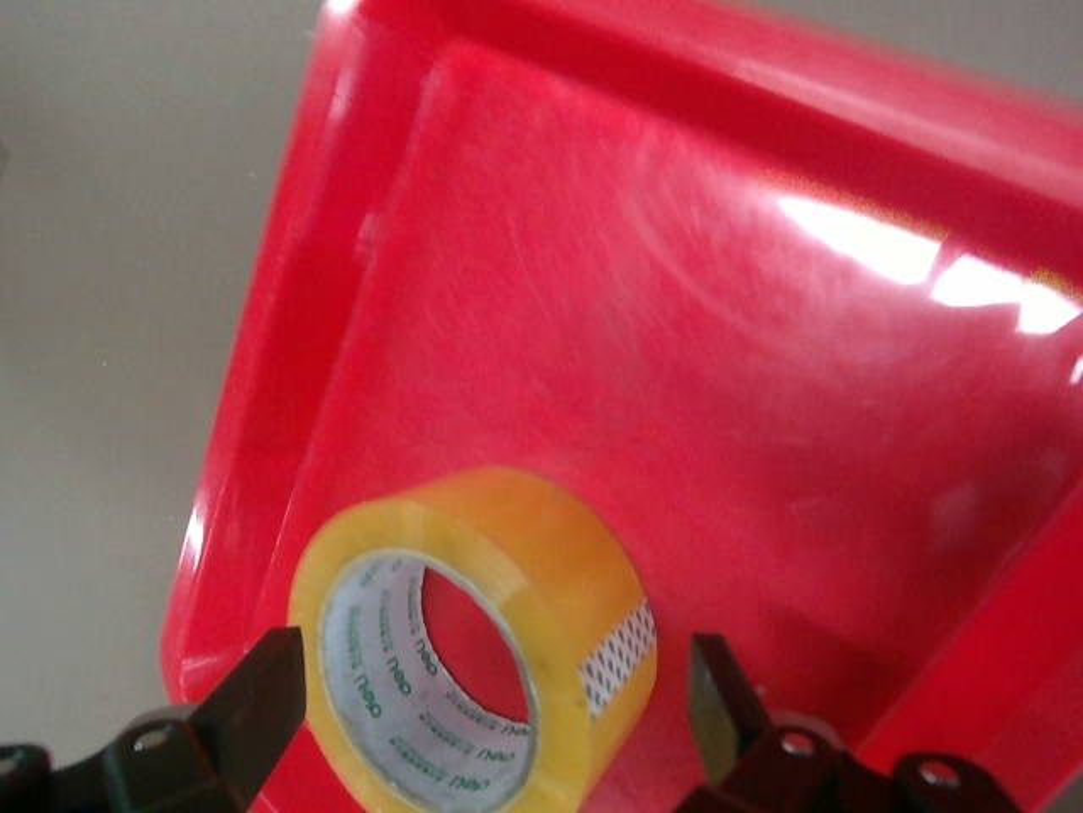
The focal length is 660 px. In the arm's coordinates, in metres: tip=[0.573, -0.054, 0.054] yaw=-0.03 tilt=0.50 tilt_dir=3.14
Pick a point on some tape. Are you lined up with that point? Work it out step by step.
Tape: pixel (506, 542)
Going straight down, the gripper lands at: (516, 636)
Error right in the image ~ -0.007 m
Error up in the image ~ 0.022 m
Image right, in the arm's axes = (cos(yaw), sin(yaw)) = (cos(-0.03), sin(-0.03)) = (1.000, -0.030)
Image up, in the arm's axes = (-sin(yaw), cos(yaw)) = (0.030, 1.000)
Move = error right * image right + error up * image up = -0.007 * (1.000, -0.030) + 0.022 * (0.030, 1.000) = (-0.006, 0.022) m
Target = tip + move = (0.573, -0.054) + (-0.006, 0.022) = (0.567, -0.032) m
Length of the move = sqrt((-0.006)**2 + 0.022**2) = 0.023 m
Lined up (within 0.02 m)? 0.023 >= 0.02, so no
